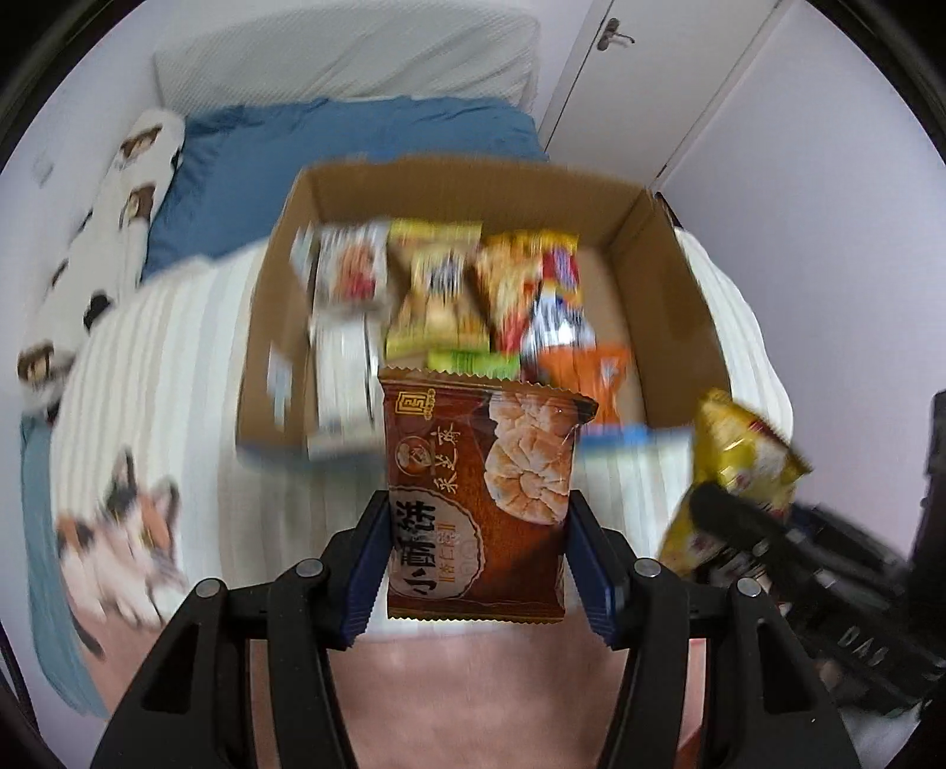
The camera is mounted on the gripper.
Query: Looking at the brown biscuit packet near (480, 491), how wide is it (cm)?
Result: Best guess: 5.1cm.
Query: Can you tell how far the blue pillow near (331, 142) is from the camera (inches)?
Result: That's 40.7in.
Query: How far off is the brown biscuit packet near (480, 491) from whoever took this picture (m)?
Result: Maybe 0.099m.
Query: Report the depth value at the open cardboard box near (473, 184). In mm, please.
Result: 320mm, roughly.
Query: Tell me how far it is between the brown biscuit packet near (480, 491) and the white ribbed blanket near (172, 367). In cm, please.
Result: That's roughly 36.4cm.
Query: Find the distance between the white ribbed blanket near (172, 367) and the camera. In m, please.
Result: It's roughly 0.277m from the lens.
